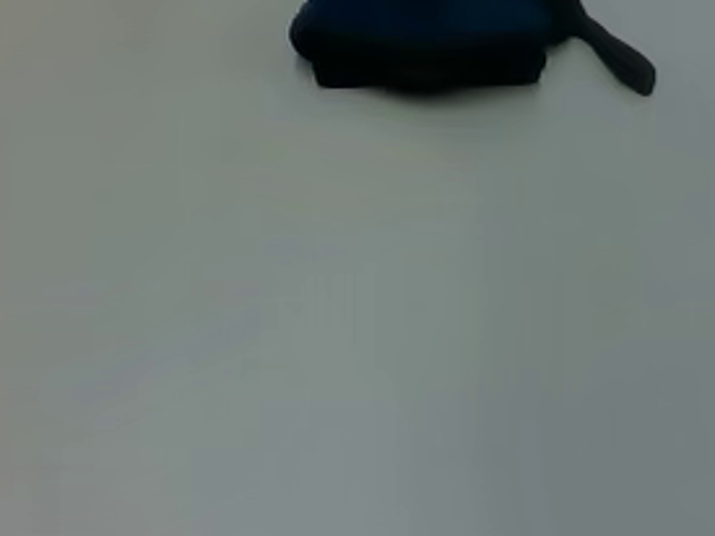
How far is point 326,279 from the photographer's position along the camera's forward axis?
21.46 inches

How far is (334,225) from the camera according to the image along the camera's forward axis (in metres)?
0.557

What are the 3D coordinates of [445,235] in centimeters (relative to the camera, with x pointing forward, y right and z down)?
(55.2, 3.1, -1.1)

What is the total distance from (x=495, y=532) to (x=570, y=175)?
0.138 metres

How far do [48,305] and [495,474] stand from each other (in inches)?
6.46

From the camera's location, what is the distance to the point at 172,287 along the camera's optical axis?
0.547 m

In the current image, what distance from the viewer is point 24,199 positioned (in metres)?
0.569

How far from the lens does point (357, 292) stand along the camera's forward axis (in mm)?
542

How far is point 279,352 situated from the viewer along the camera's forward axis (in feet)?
1.744

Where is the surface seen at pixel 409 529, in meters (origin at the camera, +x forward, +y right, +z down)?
(0.497, 0.016, 0.082)

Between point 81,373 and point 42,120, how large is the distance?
0.353 ft

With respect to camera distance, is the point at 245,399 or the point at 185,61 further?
the point at 185,61

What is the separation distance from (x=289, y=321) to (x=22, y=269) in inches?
3.78

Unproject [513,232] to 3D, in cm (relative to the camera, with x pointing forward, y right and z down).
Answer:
(55.1, 5.5, -1.2)

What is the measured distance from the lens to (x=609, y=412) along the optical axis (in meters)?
0.514

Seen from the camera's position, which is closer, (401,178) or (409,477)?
(409,477)

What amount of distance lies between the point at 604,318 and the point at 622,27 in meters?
0.128

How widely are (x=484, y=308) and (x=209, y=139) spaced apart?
0.122 meters

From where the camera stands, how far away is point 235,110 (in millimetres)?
584

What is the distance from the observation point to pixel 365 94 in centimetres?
58.6
